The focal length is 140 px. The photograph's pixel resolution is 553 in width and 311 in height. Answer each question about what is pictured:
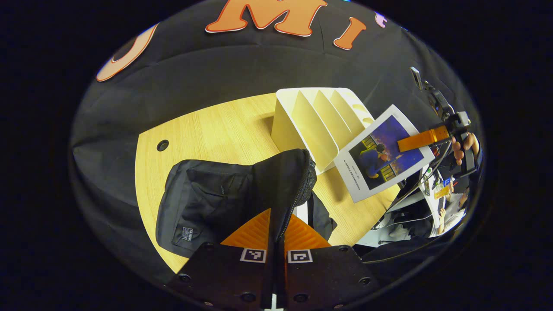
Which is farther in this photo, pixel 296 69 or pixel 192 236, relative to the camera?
pixel 296 69

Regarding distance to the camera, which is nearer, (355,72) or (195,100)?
(195,100)

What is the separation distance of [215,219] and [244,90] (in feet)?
1.765

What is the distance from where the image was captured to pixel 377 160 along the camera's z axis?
0.238 meters

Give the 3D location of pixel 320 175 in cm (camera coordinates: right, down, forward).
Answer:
(14.0, 6.1, 41.5)

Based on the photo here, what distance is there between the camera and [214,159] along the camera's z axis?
1.295ft

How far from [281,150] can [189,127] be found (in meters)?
0.365

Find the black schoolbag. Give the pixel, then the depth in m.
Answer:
(203, 198), 0.267 m

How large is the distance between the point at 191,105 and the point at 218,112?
12.4 centimetres

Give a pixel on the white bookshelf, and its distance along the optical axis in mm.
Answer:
(319, 125), 341 mm

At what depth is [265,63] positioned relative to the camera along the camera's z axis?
398 mm

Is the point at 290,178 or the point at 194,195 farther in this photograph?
the point at 194,195

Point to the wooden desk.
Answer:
(216, 129)

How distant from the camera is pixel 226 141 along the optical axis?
0.435 metres

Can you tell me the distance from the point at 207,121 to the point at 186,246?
473 millimetres

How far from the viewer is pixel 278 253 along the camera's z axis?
69mm

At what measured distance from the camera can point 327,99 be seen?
14.62 inches

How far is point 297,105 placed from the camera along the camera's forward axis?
1.280 feet

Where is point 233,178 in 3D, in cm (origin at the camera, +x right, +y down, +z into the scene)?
(-9.8, 5.3, 30.4)

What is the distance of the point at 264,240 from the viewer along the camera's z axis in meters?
0.081
